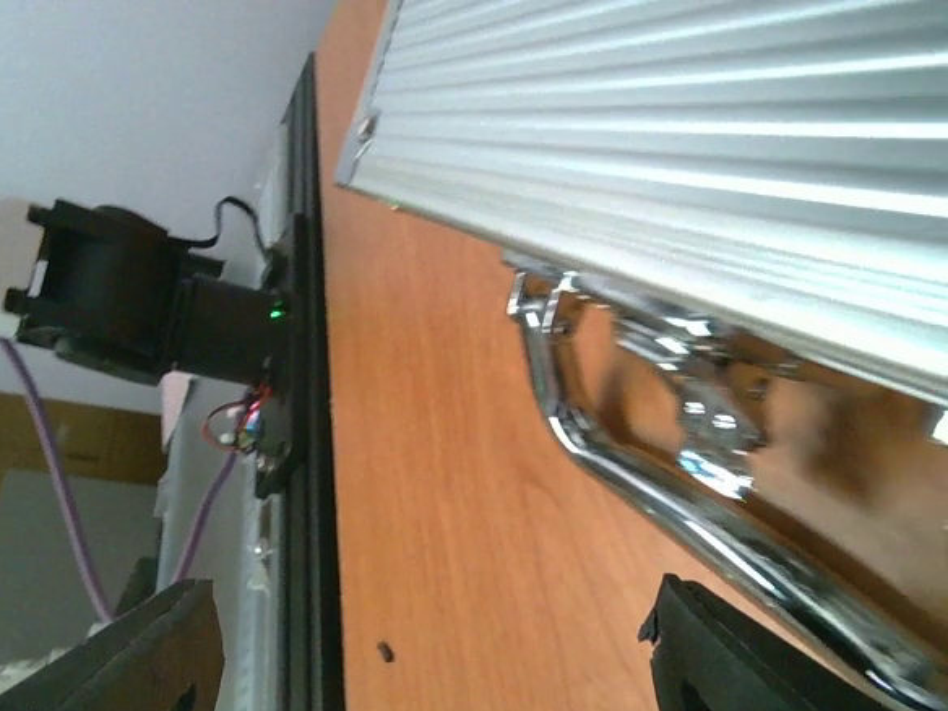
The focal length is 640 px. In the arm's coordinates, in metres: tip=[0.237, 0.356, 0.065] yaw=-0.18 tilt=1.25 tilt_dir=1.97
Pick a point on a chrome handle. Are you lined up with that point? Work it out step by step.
Chrome handle: pixel (906, 677)
Spot straight below the gripper: (689, 636)
Offset right in the picture ≈ 0.038 m
Offset up in the picture ≈ -0.009 m
Picture right, in the arm's axes = (cos(yaw), sin(yaw)) = (cos(-0.18), sin(-0.18)) = (0.984, -0.179)
Picture up, in the arm's axes = (-sin(yaw), cos(yaw)) = (0.179, 0.984)
Move = offset right * picture right + offset up * picture up = 0.038 * (0.984, -0.179) + (-0.009) * (0.179, 0.984) = (0.036, -0.016) m
New position = tip + move = (0.237, 0.356) + (0.036, -0.016) = (0.273, 0.340) m
Distance to move = sqrt(0.036^2 + (-0.016)^2) = 0.039 m
Lined up (within 0.02 m)? 0.039 >= 0.02, so no
